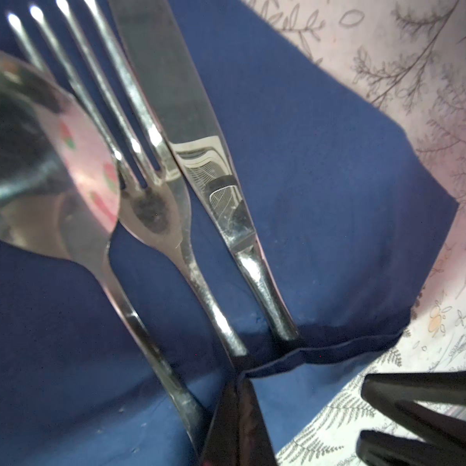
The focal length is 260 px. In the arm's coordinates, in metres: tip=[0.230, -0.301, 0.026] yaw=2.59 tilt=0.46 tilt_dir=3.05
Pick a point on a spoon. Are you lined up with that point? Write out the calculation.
Spoon: pixel (10, 148)
Where the gripper would land: (221, 368)
Error right in the image ≈ -0.050 m
Error up in the image ≈ 0.078 m
Image right, in the arm's axes = (cos(yaw), sin(yaw)) = (cos(2.59), sin(2.59)) = (-0.852, 0.524)
Image up, in the arm's axes = (-sin(yaw), cos(yaw)) = (-0.524, -0.852)
Move = error right × image right + error up × image up = -0.050 × (-0.852, 0.524) + 0.078 × (-0.524, -0.852) = (0.002, -0.093) m
Target = tip + move = (0.230, -0.301) + (0.002, -0.093) = (0.232, -0.394) m
Distance to move = √(0.002² + (-0.093)²) = 0.093 m
Lined up (within 0.02 m)? 0.093 ≥ 0.02, so no
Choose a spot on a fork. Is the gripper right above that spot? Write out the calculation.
Fork: pixel (155, 207)
Where the gripper would land: (221, 368)
Error right in the image ≈ -0.021 m
Error up in the image ≈ 0.063 m
Image right, in the arm's axes = (cos(yaw), sin(yaw)) = (cos(2.59), sin(2.59)) = (-0.852, 0.524)
Image up, in the arm's axes = (-sin(yaw), cos(yaw)) = (-0.524, -0.852)
Move = error right × image right + error up × image up = -0.021 × (-0.852, 0.524) + 0.063 × (-0.524, -0.852) = (-0.015, -0.065) m
Target = tip + move = (0.230, -0.301) + (-0.015, -0.065) = (0.215, -0.366) m
Distance to move = √((-0.015)² + (-0.065)²) = 0.067 m
Lined up (within 0.02 m)? 0.067 ≥ 0.02, so no
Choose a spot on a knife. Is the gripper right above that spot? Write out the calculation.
Knife: pixel (155, 46)
Where the gripper would land: (221, 368)
Error right in the image ≈ -0.018 m
Error up in the image ≈ 0.103 m
Image right, in the arm's axes = (cos(yaw), sin(yaw)) = (cos(2.59), sin(2.59)) = (-0.852, 0.524)
Image up, in the arm's axes = (-sin(yaw), cos(yaw)) = (-0.524, -0.852)
Move = error right × image right + error up × image up = -0.018 × (-0.852, 0.524) + 0.103 × (-0.524, -0.852) = (-0.039, -0.097) m
Target = tip + move = (0.230, -0.301) + (-0.039, -0.097) = (0.191, -0.398) m
Distance to move = √((-0.039)² + (-0.097)²) = 0.105 m
Lined up (within 0.02 m)? 0.105 ≥ 0.02, so no
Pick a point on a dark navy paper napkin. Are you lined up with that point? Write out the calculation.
Dark navy paper napkin: pixel (15, 377)
Where the gripper would land: (221, 368)
Error right in the image ≈ -0.064 m
Error up in the image ≈ 0.018 m, after correcting for the viewing angle (in raw pixels, the point is below the landing spot)
Image right, in the arm's axes = (cos(yaw), sin(yaw)) = (cos(2.59), sin(2.59)) = (-0.852, 0.524)
Image up, in the arm's axes = (-sin(yaw), cos(yaw)) = (-0.524, -0.852)
Move = error right × image right + error up × image up = -0.064 × (-0.852, 0.524) + 0.018 × (-0.524, -0.852) = (0.045, -0.049) m
Target = tip + move = (0.230, -0.301) + (0.045, -0.049) = (0.275, -0.350) m
Distance to move = √(0.045² + (-0.049)²) = 0.067 m
Lined up (within 0.02 m)? 0.067 ≥ 0.02, so no
